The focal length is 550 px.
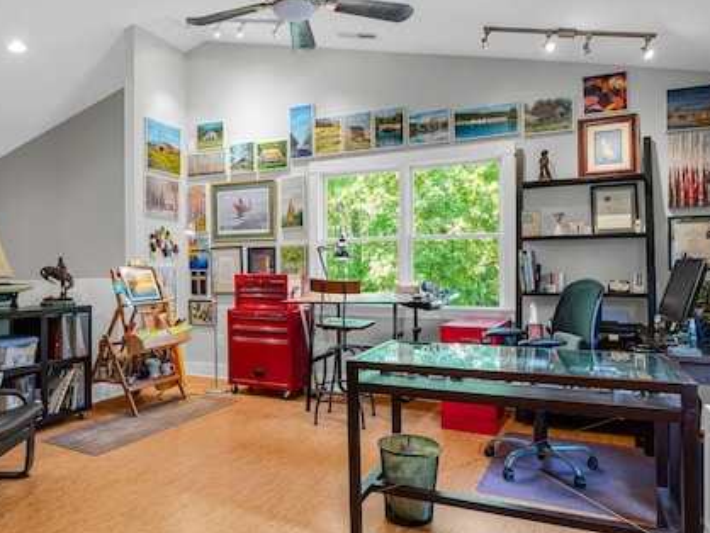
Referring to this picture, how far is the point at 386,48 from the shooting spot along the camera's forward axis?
200 inches

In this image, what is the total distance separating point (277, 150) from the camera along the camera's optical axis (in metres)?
5.71

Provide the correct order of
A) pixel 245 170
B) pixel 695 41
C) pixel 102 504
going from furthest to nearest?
pixel 245 170, pixel 695 41, pixel 102 504

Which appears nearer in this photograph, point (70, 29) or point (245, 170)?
point (70, 29)

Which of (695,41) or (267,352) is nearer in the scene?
(695,41)

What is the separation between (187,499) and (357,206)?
11.0 feet

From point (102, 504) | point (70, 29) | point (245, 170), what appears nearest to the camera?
point (102, 504)

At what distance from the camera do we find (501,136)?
4863 millimetres

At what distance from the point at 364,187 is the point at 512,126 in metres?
1.46

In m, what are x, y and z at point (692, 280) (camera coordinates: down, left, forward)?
(0.08, -1.81, 3.12)

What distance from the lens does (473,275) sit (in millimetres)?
5017

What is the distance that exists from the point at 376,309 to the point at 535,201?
5.74ft

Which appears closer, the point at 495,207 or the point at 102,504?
the point at 102,504

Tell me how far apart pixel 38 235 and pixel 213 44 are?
334cm

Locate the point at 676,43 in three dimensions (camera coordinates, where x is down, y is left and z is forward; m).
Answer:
(-1.48, -2.12, 3.81)

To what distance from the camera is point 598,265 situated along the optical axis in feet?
14.9

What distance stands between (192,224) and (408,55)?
109 inches

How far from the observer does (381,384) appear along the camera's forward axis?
2.43m

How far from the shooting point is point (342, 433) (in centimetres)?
396

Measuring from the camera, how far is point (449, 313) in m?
5.00

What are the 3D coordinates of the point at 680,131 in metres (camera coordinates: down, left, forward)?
(-1.02, -2.43, 4.32)

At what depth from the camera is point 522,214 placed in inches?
182

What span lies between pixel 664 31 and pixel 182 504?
13.3ft
